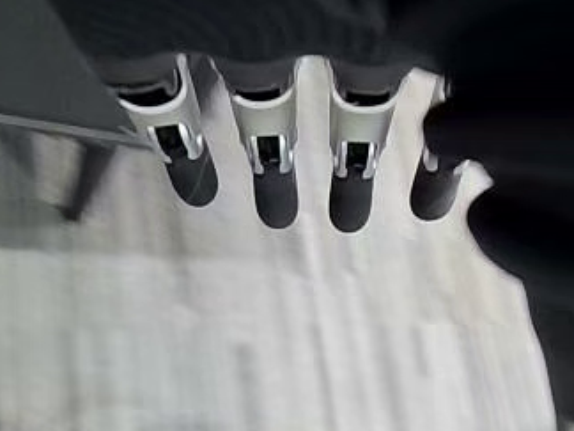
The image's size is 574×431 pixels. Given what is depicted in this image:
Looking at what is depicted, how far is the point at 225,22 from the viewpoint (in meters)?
0.08

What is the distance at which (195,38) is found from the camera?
0.09 metres

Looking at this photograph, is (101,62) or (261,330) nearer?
(101,62)

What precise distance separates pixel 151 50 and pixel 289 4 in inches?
1.01

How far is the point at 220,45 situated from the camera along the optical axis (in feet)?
0.29

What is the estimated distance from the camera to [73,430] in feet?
1.84

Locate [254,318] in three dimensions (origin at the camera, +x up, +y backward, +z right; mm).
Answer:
(-134, -704, -43)

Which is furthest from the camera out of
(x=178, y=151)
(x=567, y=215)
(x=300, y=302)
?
(x=300, y=302)

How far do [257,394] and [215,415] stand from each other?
61 mm

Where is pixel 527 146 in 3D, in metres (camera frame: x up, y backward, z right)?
(0.008, -0.067, 0.029)

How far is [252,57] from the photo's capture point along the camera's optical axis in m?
0.09

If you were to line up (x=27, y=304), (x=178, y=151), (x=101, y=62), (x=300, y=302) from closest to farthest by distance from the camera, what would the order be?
1. (x=101, y=62)
2. (x=178, y=151)
3. (x=27, y=304)
4. (x=300, y=302)

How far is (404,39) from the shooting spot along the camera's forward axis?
74mm

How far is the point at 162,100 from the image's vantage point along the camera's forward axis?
134 millimetres

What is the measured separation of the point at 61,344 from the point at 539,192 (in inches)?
23.45

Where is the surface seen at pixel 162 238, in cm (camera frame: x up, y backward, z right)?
(-3.0, -67.8, -15.0)

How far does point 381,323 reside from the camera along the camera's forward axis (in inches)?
31.40

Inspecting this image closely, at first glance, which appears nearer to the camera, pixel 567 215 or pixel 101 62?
pixel 567 215

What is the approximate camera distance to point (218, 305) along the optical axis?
0.69 m

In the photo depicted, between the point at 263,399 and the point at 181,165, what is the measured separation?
0.57 m

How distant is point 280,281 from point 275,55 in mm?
661

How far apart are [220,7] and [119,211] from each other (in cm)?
61.2
